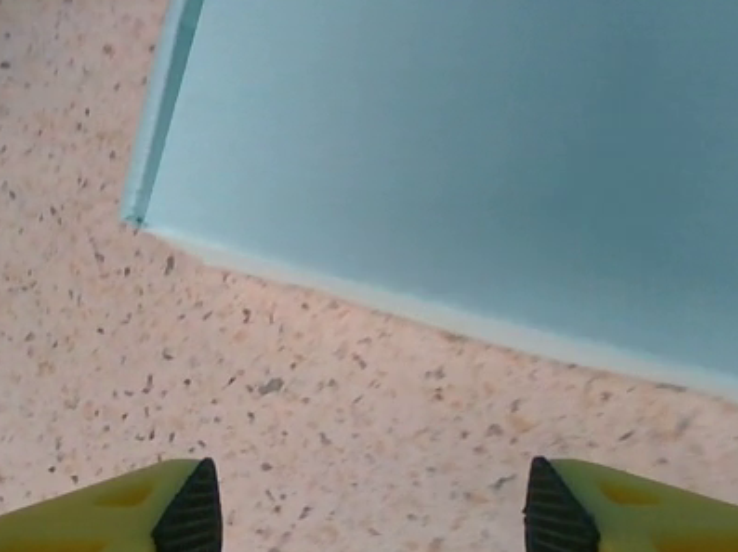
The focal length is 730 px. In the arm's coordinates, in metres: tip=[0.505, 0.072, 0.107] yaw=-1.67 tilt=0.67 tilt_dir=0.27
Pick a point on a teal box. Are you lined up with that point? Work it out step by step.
Teal box: at (579, 97)
Spot straight below the gripper: (473, 417)
Offset right in the image ≈ 0.029 m
Offset up in the image ≈ 0.066 m
Image right, in the arm's axes = (cos(yaw), sin(yaw)) = (cos(-1.67), sin(-1.67)) = (-0.099, -0.995)
Image up, in the arm's axes = (-sin(yaw), cos(yaw)) = (0.995, -0.099)
Move = offset right × image right + offset up × image up = 0.029 × (-0.099, -0.995) + 0.066 × (0.995, -0.099) = (0.063, -0.035) m
Goal = tip + move = (0.505, 0.072) + (0.063, -0.035) = (0.568, 0.037) m
Length of the move = √(0.063² + (-0.035)²) = 0.072 m
Lined up (within 0.02 m)? 0.072 ≥ 0.02, so no
